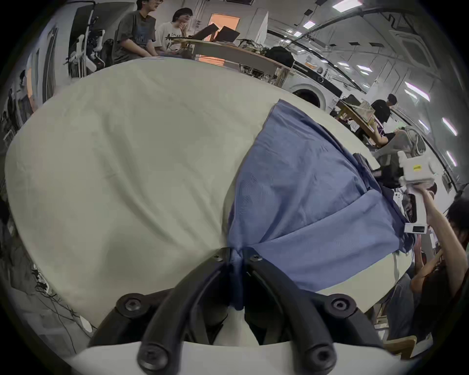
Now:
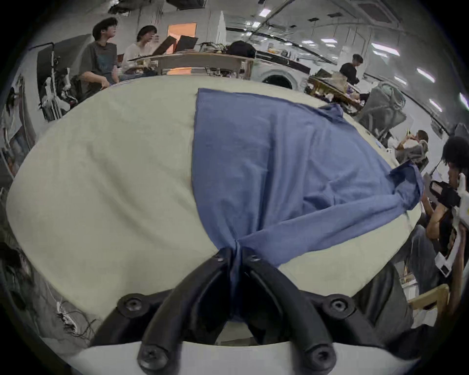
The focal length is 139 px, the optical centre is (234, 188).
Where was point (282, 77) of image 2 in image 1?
[313, 93]
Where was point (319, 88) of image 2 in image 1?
[343, 113]
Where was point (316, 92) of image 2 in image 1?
[341, 116]
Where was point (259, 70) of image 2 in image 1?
[293, 80]
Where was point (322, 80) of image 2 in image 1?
[350, 107]
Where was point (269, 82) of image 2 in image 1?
[299, 95]
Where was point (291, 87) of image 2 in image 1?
[319, 106]
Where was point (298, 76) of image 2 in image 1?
[329, 96]
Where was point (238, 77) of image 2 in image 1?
[270, 82]
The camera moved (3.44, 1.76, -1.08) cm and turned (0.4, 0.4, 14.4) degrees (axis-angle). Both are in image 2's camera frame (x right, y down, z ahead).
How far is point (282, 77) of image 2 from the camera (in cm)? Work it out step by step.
In image 1: (313, 93)
Lens distortion: too large to triangulate
Depth by eye ~ 103.1 cm
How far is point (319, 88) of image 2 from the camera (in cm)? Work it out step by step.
In image 1: (343, 113)
Lens distortion: too large to triangulate
Depth by eye ~ 107.9 cm
